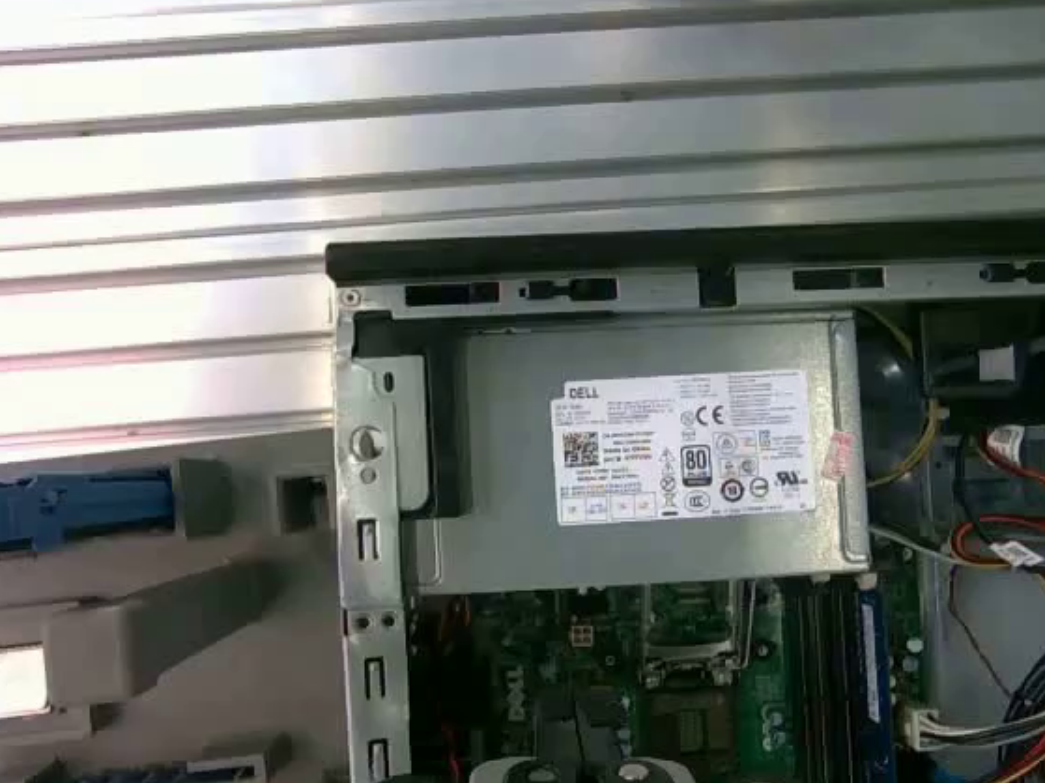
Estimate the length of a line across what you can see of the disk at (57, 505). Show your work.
True size ≈ 2.4 cm
Opposite edges: (55, 476), (60, 547)
Size in the image = √((60 − 55)² + (547 − 476)²) = 71 px
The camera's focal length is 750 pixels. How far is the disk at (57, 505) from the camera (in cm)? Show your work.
Depth = focal length × true size ÷ size in the image = 750 × 2.4 ÷ 71 = 25.4 cm
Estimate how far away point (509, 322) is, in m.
0.216
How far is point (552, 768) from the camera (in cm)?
11.8
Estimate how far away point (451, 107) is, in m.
0.387
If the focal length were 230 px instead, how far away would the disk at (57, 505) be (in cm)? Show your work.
Depth = focal length × true size ÷ size in the image = 230 × 2.4 ÷ 71 = 7.8 cm
